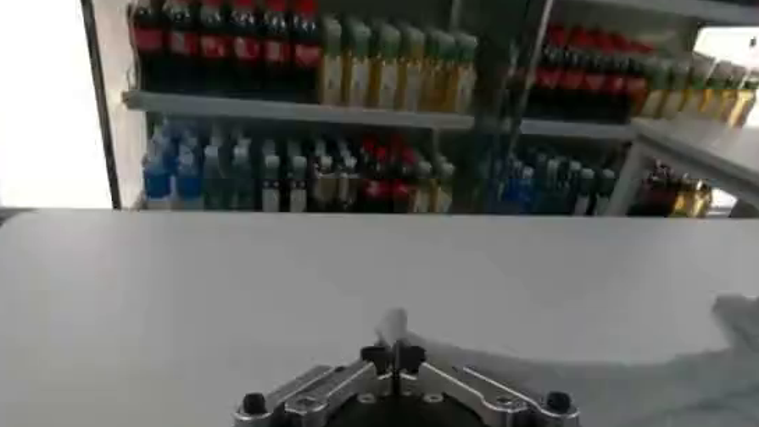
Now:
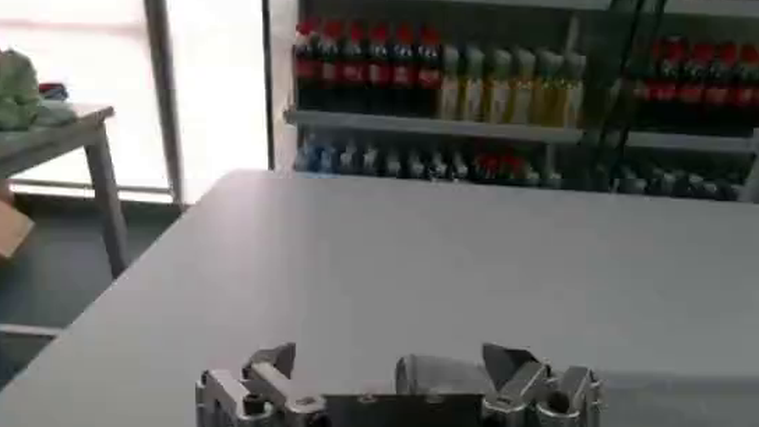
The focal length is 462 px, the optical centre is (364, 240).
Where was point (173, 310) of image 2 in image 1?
out of view
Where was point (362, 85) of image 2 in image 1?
[225, 62]
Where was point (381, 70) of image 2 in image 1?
[249, 44]
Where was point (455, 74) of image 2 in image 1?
[338, 52]
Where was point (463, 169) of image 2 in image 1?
[351, 162]
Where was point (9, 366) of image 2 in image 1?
out of view
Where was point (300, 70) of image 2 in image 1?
[141, 39]
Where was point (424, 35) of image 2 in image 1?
[298, 3]
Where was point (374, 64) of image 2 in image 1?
[240, 37]
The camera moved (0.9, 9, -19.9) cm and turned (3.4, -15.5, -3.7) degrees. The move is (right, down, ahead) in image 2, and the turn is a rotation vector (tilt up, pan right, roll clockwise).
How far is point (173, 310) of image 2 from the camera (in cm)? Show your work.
Match in image 1: out of view, so can't triangulate
Estimated depth ~ 38.4 cm
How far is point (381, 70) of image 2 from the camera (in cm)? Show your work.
Match in image 1: (249, 44)
Lens distortion: small
With the camera's turn undone = (249, 44) rotated by (-3.4, 15.5, 3.7) degrees = (389, 78)
Parallax in x = 389 - 381 = 8 px, too small to triangulate
Estimated depth ~ 132.9 cm
